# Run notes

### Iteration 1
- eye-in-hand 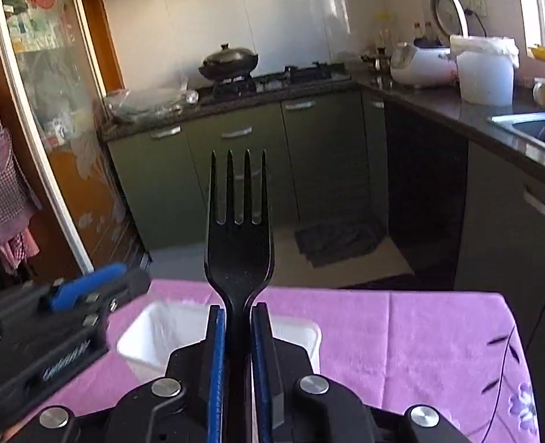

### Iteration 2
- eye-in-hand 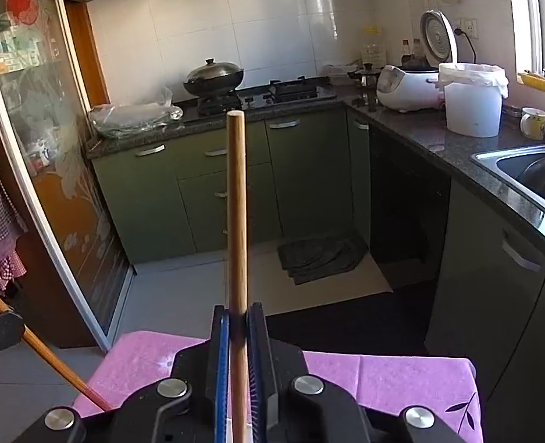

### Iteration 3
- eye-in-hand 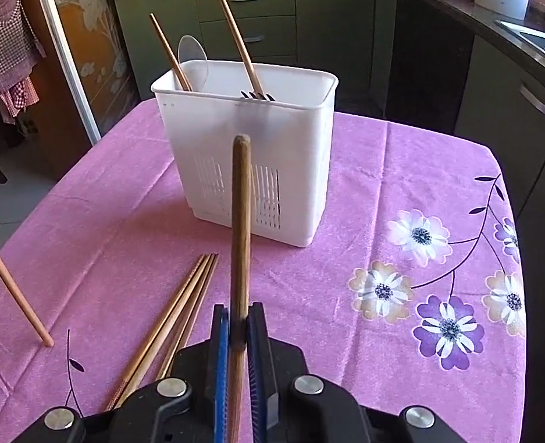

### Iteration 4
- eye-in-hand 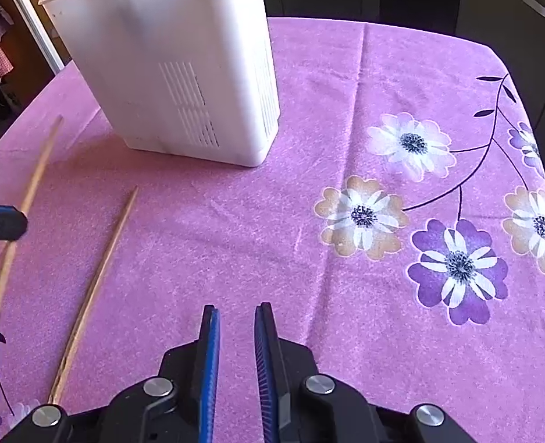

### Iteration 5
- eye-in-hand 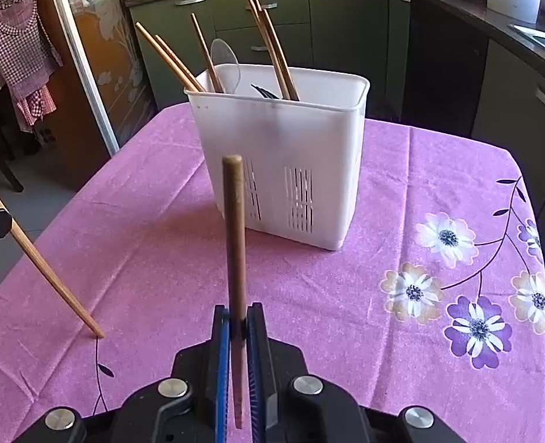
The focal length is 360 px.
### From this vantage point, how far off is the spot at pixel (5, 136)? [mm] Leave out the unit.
1933

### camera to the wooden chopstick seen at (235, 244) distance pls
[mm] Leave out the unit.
108

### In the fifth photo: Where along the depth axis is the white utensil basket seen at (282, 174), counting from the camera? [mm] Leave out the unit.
300

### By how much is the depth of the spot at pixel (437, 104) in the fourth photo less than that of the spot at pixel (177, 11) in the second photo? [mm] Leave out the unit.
1500

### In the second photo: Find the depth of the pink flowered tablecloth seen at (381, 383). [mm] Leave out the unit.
451

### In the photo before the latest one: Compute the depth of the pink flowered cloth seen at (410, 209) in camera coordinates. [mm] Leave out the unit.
233

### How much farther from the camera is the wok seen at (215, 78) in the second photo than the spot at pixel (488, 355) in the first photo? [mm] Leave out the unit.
1303

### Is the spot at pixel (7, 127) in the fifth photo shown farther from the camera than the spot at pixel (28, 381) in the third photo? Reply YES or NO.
YES

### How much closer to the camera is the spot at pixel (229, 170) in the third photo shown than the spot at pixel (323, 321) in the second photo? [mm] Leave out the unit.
1208

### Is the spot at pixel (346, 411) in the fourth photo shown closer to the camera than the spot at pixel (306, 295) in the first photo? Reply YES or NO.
YES

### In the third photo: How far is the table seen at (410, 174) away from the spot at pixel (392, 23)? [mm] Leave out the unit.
1284

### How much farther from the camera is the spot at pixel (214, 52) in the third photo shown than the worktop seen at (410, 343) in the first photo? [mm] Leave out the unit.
1285

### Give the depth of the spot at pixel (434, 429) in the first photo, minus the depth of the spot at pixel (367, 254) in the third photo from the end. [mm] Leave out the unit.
-280

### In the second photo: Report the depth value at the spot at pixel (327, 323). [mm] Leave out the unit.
1487

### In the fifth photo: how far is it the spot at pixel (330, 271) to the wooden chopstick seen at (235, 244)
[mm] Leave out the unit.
240

